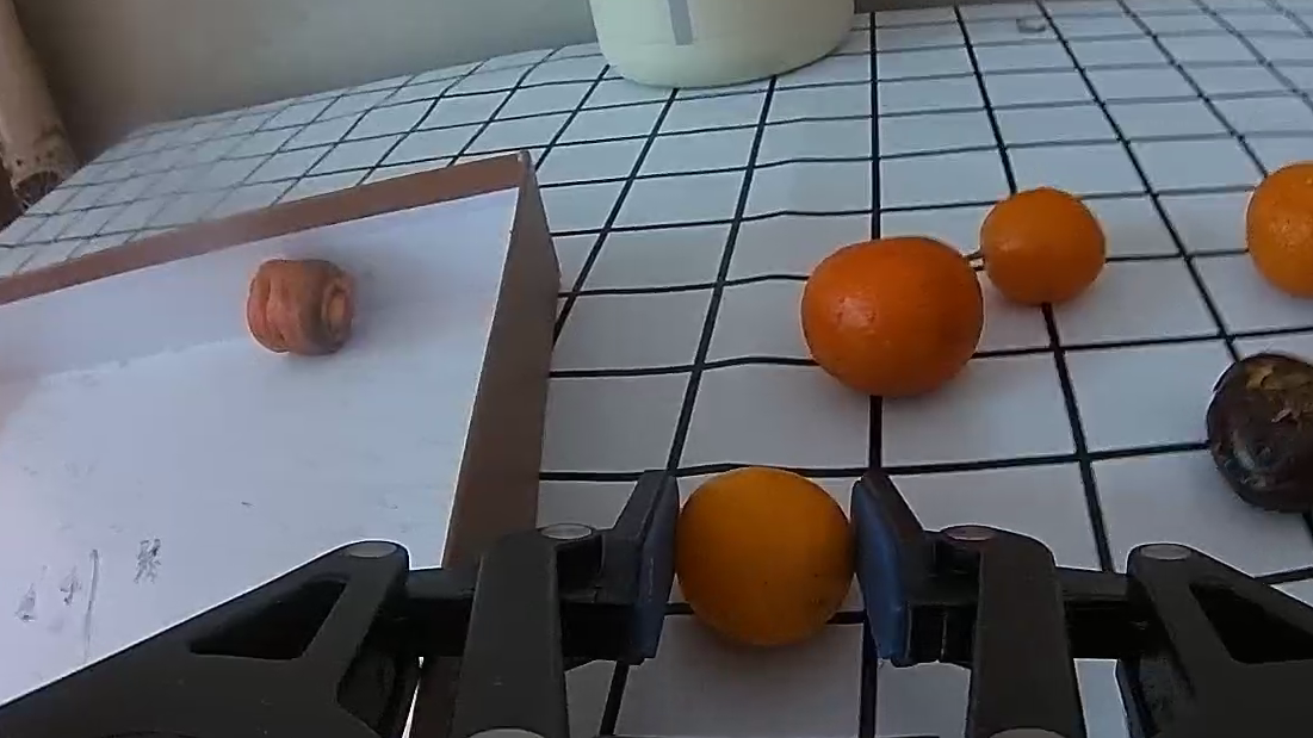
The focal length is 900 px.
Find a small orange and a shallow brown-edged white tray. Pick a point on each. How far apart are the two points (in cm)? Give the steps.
Small orange: pixel (765, 546), depth ~ 13.7 cm
Shallow brown-edged white tray: pixel (62, 459), depth ~ 22.7 cm
Gap in the image plane ~ 23.8 cm
Depth gap = 22.7 - 13.7 = 9.0 cm
Straight-line distance = sqrt(gap in the image plane**2 + depth gap**2) = sqrt(23.8**2 + 9.0**2) = 25.4 cm
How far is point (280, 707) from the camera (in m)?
0.060
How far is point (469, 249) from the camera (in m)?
0.267
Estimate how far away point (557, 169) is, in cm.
36.5
